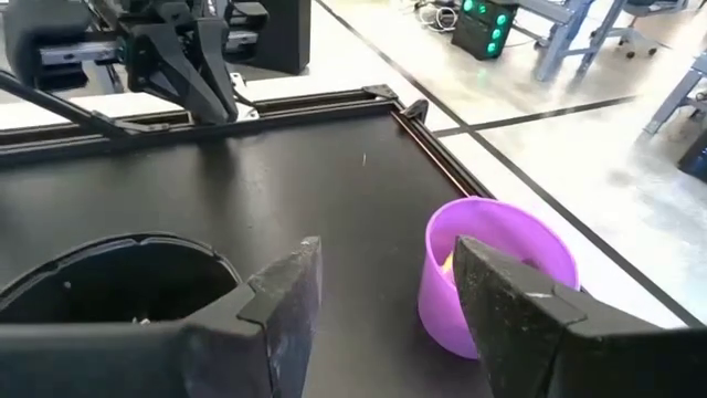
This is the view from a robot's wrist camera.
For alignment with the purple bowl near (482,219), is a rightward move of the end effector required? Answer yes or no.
Yes.

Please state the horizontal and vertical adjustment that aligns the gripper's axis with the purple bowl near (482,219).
Right by 139 mm, down by 114 mm.

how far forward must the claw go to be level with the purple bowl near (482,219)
283 mm.

